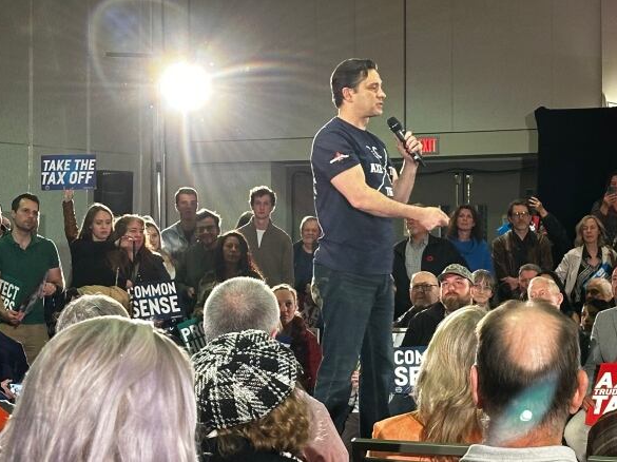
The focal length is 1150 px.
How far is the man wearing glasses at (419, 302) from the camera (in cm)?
742.6
